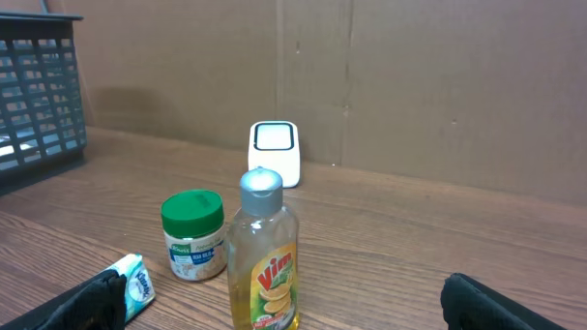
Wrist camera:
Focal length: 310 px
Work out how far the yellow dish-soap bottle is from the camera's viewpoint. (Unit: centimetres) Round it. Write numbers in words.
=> twenty-three centimetres
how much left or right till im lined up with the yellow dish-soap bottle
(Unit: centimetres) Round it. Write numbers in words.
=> two centimetres left
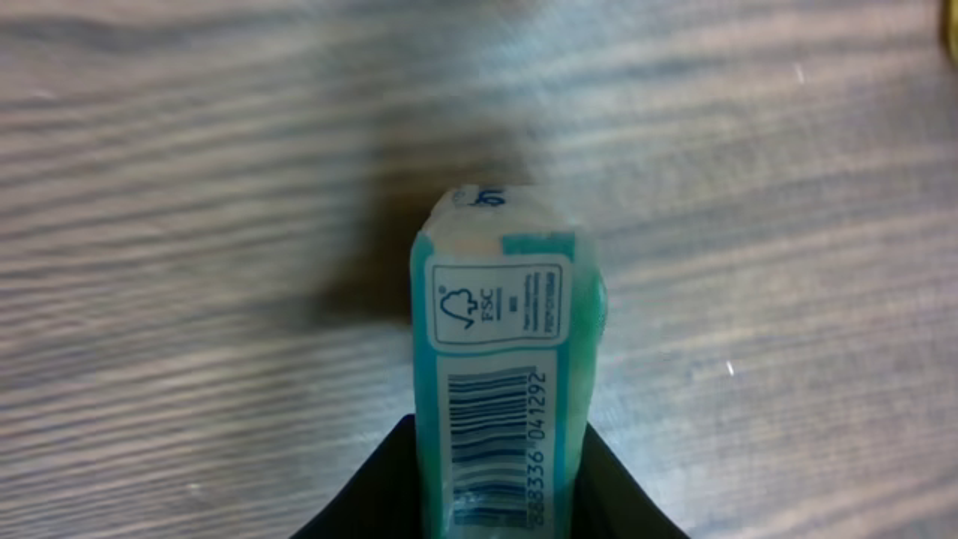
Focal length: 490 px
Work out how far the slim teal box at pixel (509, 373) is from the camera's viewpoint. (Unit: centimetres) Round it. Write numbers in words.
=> seven centimetres
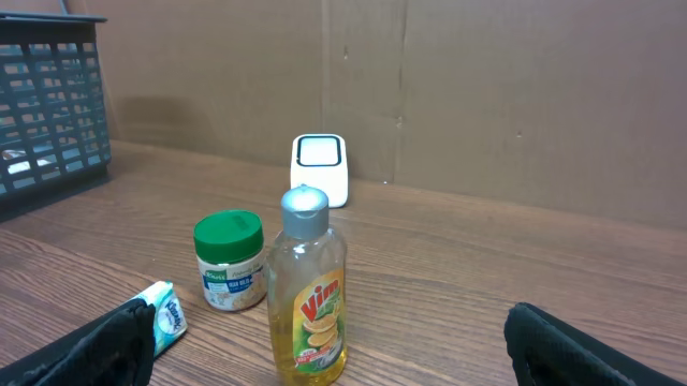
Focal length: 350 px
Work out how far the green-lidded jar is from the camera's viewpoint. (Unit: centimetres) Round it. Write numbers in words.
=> thirty-two centimetres
